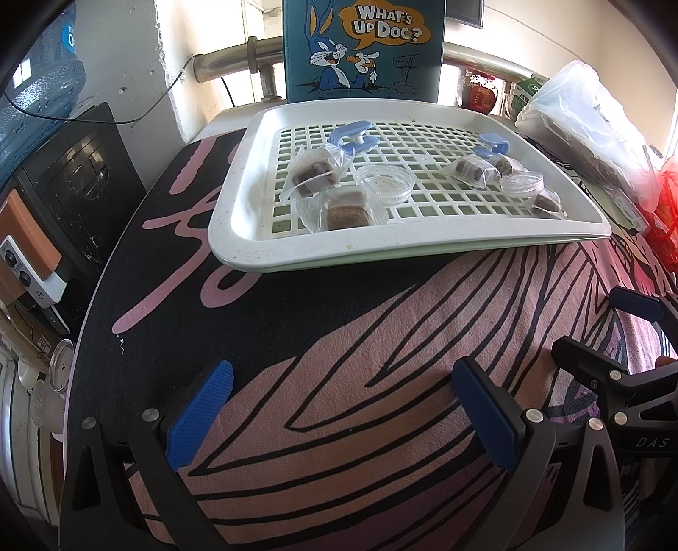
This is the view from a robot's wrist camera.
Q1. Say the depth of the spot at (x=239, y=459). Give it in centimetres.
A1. 8.7 centimetres or so.

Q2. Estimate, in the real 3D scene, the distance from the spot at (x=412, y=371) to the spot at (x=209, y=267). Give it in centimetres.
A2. It comes to 13.1 centimetres.

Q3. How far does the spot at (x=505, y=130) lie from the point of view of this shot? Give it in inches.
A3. The depth is 9.6 inches.

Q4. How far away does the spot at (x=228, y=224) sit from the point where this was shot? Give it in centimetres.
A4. That's 11.9 centimetres.

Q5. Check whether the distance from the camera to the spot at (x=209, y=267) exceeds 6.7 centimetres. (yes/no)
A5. Yes.

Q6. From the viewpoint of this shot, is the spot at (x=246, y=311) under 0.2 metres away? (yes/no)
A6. Yes.

